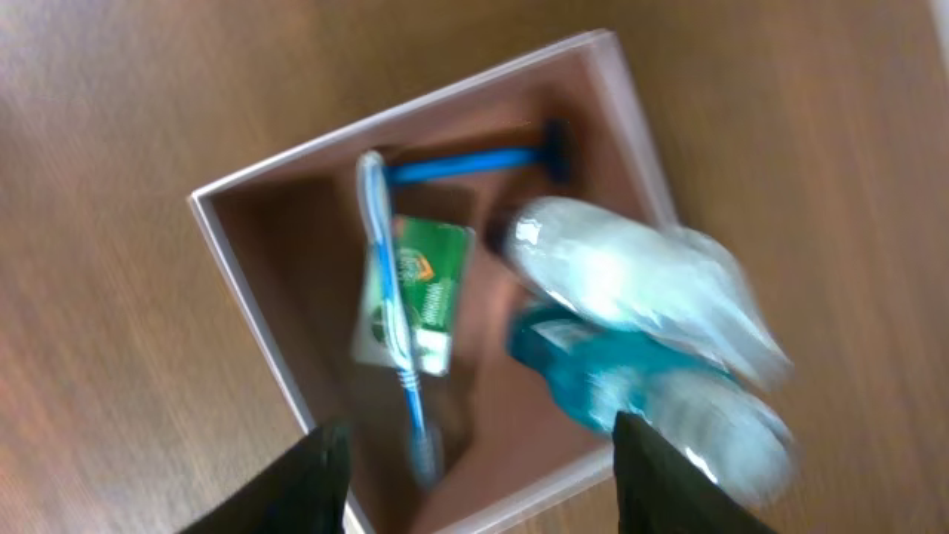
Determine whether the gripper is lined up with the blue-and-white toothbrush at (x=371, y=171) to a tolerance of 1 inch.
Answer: no
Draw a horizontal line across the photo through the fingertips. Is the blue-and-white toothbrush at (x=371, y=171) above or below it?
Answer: In the photo, the blue-and-white toothbrush at (x=371, y=171) is above the fingertips.
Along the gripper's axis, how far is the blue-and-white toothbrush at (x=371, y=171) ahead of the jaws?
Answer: Around 20 centimetres to go.
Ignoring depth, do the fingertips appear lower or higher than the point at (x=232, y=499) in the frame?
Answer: The fingertips are higher in the frame.
